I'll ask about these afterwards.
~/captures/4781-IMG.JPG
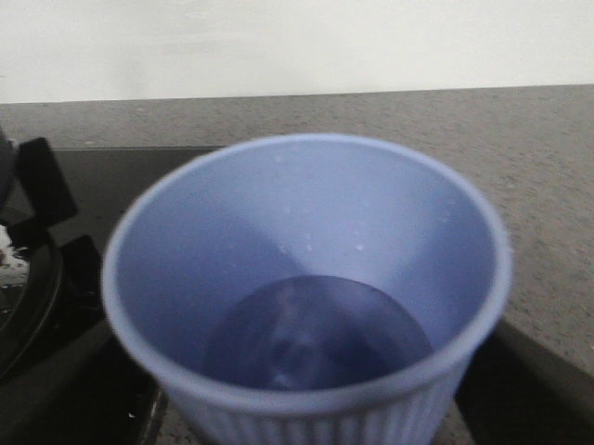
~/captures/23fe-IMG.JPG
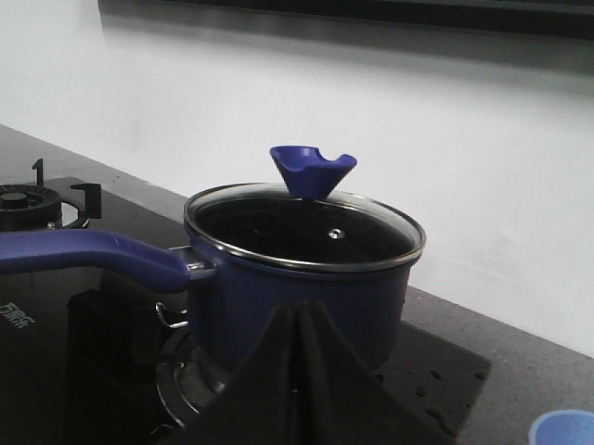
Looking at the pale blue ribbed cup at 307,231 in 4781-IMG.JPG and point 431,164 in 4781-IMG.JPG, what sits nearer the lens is point 431,164 in 4781-IMG.JPG.
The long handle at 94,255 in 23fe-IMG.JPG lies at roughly 269 millimeters from the camera.
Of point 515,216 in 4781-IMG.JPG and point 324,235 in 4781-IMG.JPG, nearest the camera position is point 324,235 in 4781-IMG.JPG.
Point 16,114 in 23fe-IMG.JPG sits 1060 millimeters from the camera.
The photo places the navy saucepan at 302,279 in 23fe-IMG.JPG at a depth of 257 millimeters.
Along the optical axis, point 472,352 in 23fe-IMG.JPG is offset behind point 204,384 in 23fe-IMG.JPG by 109 millimeters.
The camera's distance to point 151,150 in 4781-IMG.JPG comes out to 353 millimeters.
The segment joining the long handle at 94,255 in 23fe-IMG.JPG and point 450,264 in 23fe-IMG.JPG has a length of 430 millimeters.
